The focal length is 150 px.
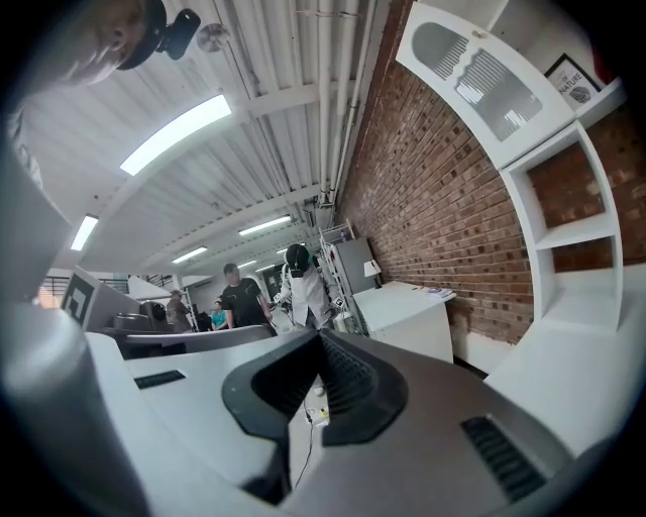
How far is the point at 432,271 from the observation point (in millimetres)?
1127

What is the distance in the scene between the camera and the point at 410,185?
107.1cm

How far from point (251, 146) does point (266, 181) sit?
2.573ft

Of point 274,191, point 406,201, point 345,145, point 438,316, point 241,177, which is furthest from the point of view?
point 274,191

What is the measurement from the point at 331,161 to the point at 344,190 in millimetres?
770

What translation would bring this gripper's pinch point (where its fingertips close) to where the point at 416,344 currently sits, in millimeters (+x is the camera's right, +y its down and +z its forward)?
(596, 508, 683)

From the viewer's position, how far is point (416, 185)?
1.005 meters

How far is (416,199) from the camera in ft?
3.506

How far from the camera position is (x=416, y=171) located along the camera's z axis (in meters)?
0.944

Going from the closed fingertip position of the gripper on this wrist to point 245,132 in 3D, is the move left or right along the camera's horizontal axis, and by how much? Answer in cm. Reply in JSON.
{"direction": "left", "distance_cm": 87.5}

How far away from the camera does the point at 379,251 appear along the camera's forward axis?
2125mm

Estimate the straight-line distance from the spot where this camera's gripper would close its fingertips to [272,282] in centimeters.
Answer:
396.2

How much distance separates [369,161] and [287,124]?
3.500 feet

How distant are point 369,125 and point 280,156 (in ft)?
4.266

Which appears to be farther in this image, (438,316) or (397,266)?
(397,266)

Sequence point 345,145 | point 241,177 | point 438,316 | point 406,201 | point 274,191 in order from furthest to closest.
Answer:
point 274,191 > point 241,177 > point 345,145 > point 406,201 > point 438,316

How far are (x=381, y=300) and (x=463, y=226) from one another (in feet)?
2.943

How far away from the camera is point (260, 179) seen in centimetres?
227.8

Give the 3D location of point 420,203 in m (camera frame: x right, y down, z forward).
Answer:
(0.763, -0.403, 1.038)

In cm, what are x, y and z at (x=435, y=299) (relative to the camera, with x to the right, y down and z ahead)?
(73.0, 28.5, 83.4)

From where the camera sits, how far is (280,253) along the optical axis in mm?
3861

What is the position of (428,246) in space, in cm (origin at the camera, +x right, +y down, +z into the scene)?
(87.0, -6.8, 110.6)

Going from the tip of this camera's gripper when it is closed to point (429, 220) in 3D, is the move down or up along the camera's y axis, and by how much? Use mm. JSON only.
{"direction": "up", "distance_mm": 315}

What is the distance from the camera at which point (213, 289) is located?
3.942m

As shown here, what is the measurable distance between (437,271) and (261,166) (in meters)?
2.522

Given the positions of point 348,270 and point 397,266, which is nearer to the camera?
point 397,266

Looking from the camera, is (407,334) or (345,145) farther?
(345,145)
